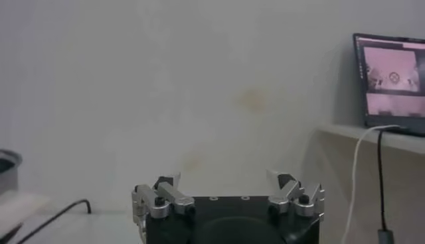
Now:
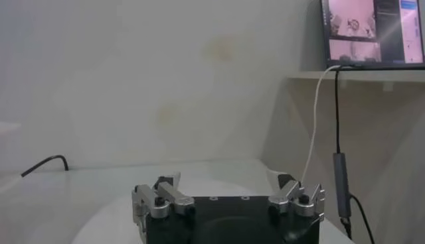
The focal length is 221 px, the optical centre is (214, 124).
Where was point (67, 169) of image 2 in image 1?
[89, 212]
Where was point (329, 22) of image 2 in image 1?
[365, 75]
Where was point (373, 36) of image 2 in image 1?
[417, 89]
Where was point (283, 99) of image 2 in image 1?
[314, 151]
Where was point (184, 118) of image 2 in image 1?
[209, 167]
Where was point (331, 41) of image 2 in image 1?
[368, 95]
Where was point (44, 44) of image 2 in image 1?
[85, 92]
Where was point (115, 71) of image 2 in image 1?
[146, 118]
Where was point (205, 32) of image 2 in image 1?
[236, 82]
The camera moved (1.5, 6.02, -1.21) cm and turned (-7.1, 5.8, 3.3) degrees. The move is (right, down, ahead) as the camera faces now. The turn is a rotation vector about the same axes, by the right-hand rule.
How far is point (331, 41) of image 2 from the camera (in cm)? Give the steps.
In image 1: (368, 95)
Lens distortion: small
Without the rotation = (368, 95) rotated by (7.1, -5.8, -3.3) degrees = (338, 61)
Parallax in y = 61 - 41 = 20 px
Pixels from centre = 61 - 124 = -63 px
Depth = (focal length × move down - pixels from centre × move ahead) / parallax = (221 × 6.02 - (-63) × (-1.21)) / 20 = (1330.42 - 76.23) / 20 = 1254.19 / 20 = 62.7 cm
